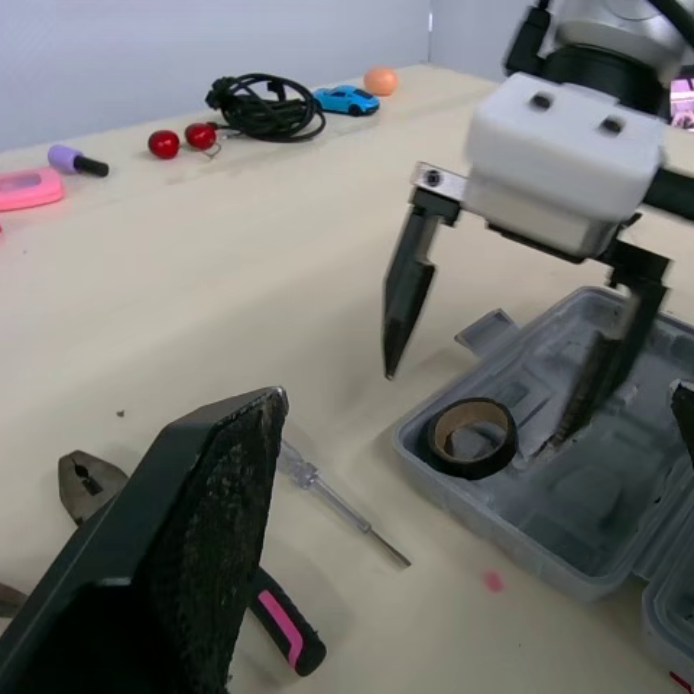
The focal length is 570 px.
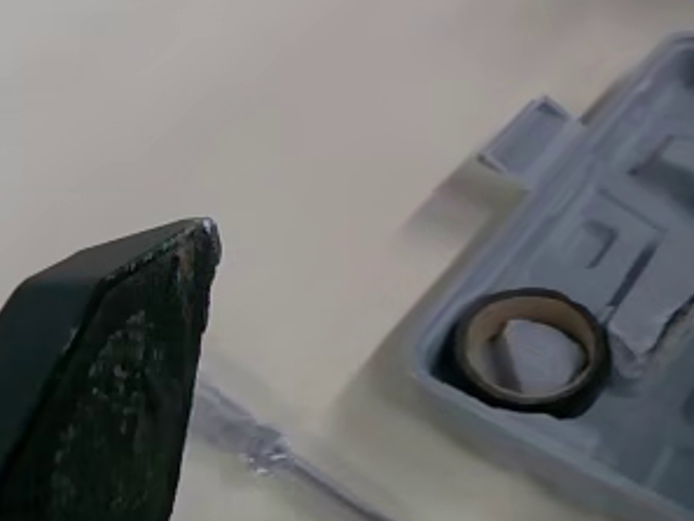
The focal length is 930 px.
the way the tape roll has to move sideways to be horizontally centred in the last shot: left.
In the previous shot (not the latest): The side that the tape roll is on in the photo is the right.
